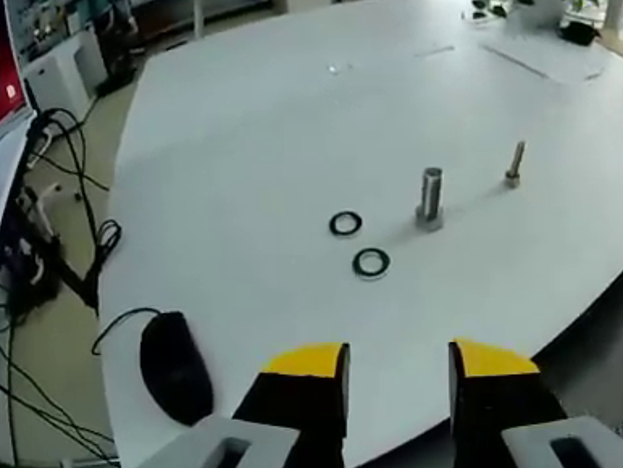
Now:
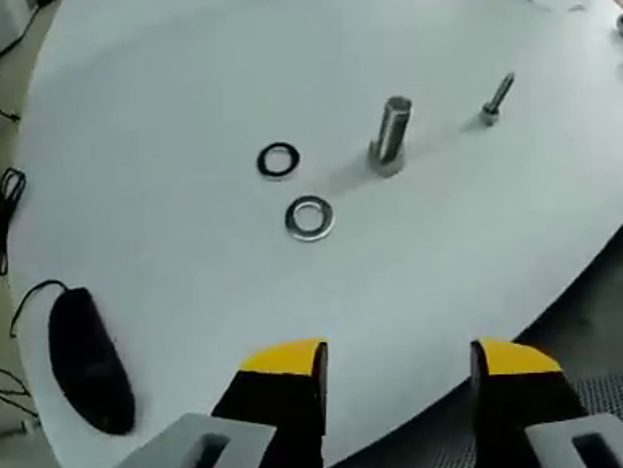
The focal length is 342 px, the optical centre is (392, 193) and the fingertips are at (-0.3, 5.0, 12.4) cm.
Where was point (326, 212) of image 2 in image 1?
[385, 259]
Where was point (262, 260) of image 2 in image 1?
[332, 295]
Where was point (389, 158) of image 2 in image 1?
[432, 217]
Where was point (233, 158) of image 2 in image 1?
[308, 223]
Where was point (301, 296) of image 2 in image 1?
[363, 321]
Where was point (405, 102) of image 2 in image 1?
[438, 170]
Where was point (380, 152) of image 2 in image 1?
[424, 212]
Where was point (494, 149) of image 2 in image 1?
[518, 207]
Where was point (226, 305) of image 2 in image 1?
[301, 328]
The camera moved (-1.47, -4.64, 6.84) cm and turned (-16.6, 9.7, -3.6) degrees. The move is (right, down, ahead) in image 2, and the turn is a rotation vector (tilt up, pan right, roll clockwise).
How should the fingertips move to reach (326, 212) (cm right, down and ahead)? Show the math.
Same point in image 1: (385, 259)
Lens distortion: small
Without the rotation = (385, 259) rotated by (16.6, -9.7, 3.6) degrees = (325, 157)
Parallax in y = 157 - 212 = -55 px
Pixels from centre = 157 - 193 = -36 px
Depth = (focal length * move down - pixels from centre * move ahead) / parallax = (342 * (-4.64) - (-36) * 6.84) / (-55) = (-1586.88 - (-246.24)) / (-55) = -1340.64 / (-55) = 24.4 cm
Right of the camera = (x - centre x) * depth / focal length = (326 - 392) * 24.4 / 342 = -4.7 cm
Down from the camera = (y - centre y) * depth / focal length = (212 - 193) * 24.4 / 342 = 1.4 cm
Offset = (right, down, depth) - fingertips = (-4.7, 1.4, 24.4) - (-0.3, 5.0, 12.4) = (-4.4, -3.6, 12.0) cm
Between the fingers? no
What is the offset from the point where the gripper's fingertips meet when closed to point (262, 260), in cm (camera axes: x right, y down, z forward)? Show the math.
Same point in image 1: (332, 295)
Lens distortion: small
Without the rotation = (332, 295) rotated by (16.6, -9.7, 3.6) degrees = (270, 189)
Parallax in y = 189 - 260 = -71 px
Pixels from centre = 189 - 193 = -4 px
Depth = (focal length * move down - pixels from centre * move ahead) / parallax = (342 * (-4.64) - (-4) * 6.84) / (-71) = (-1586.88 - (-27.36)) / (-71) = -1559.52 / (-71) = 22.0 cm
Right of the camera ≈ -9.0 cm
Down from the camera ≈ 4.6 cm
Offset = (right, down, depth) - fingertips = (-9.0, 4.6, 22.0) - (-0.3, 5.0, 12.4) = (-8.7, -0.4, 9.6) cm
Between the fingers? no
